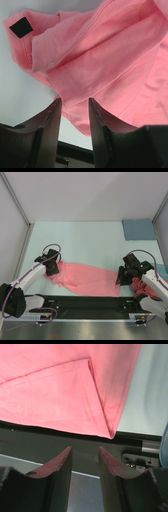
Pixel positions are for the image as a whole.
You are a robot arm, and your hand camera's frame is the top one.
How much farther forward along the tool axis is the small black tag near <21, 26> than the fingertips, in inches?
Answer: Along where the gripper points, the separation between its tips and the small black tag near <21, 26> is 2.1 in.
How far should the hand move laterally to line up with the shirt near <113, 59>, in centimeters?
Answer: Relative to the jaws, the side-to-side position of the shirt near <113, 59> is 4.4 cm to the right.
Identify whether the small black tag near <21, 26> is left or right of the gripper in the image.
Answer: The small black tag near <21, 26> is positioned to the gripper's left.
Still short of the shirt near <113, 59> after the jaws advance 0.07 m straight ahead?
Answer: No
